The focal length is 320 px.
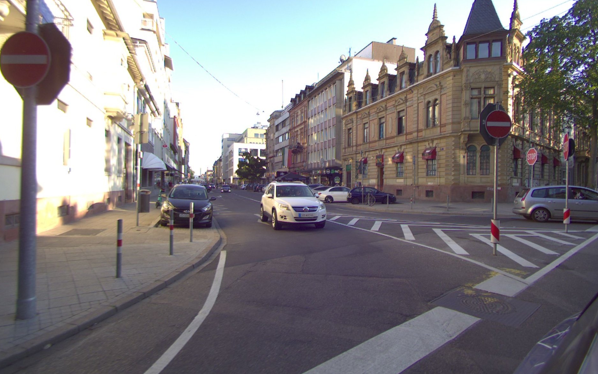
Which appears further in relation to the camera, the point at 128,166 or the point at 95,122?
the point at 128,166

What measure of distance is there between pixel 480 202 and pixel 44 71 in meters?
24.5

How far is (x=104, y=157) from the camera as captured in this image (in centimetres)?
1486

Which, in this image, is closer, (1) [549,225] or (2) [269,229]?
(2) [269,229]

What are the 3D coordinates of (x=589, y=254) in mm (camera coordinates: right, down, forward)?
(6047, 1356, 6759)

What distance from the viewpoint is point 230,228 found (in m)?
10.8

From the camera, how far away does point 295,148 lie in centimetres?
5920

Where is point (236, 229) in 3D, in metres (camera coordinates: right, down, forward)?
(-2.10, 1.37, 10.64)

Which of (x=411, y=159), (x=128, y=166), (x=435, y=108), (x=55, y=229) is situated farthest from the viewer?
(x=411, y=159)

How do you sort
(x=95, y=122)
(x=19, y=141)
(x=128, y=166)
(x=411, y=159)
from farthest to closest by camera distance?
(x=411, y=159) > (x=128, y=166) > (x=95, y=122) > (x=19, y=141)

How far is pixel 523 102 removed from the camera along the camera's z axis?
21561mm

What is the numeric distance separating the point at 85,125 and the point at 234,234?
7777mm

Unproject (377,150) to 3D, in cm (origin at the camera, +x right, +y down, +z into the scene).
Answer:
(854, -382, 3489)

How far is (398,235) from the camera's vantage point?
30.6 feet

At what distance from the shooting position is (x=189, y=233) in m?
8.64

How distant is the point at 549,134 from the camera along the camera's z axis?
103ft

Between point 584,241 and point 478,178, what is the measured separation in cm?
1728

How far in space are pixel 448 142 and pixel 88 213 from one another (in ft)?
78.9

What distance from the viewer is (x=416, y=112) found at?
30000 millimetres

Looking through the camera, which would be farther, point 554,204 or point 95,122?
point 554,204

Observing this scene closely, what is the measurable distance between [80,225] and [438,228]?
1133cm

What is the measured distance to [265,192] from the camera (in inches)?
534

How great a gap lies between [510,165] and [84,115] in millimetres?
26512
